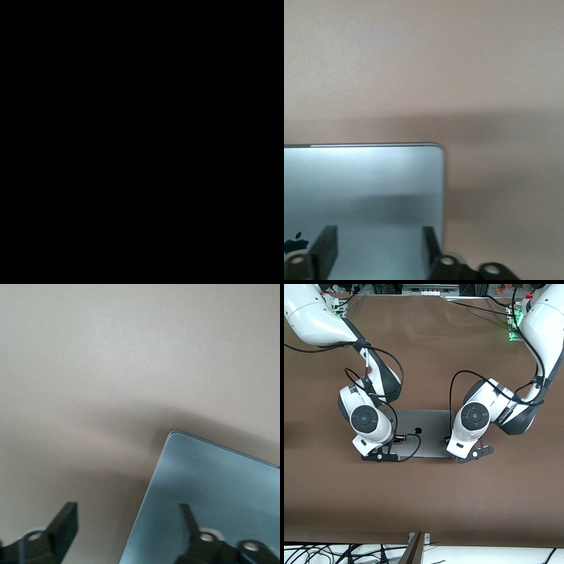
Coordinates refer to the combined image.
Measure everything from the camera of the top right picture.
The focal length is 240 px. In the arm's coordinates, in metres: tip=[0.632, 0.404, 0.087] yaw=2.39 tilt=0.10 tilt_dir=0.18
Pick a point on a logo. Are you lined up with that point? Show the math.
Logo: at (296, 243)
Going straight down, the gripper lands at: (389, 194)
Gap right in the picture: about -0.102 m
Gap up in the picture: about -0.057 m
Picture right, in the arm's axes = (cos(yaw), sin(yaw)) = (cos(2.39), sin(2.39)) = (-0.731, 0.683)
Picture up, in the arm's axes = (-sin(yaw), cos(yaw)) = (-0.683, -0.731)
Move = gap right * picture right + gap up * picture up = -0.102 * (-0.731, 0.683) + (-0.057) * (-0.683, -0.731) = (0.113, -0.028) m
New position = tip + move = (0.632, 0.404) + (0.113, -0.028) = (0.745, 0.376) m
Distance to move = sqrt(0.113^2 + (-0.028)^2) = 0.116 m
Lined up (within 0.02 m)? 0.116 >= 0.02, so no
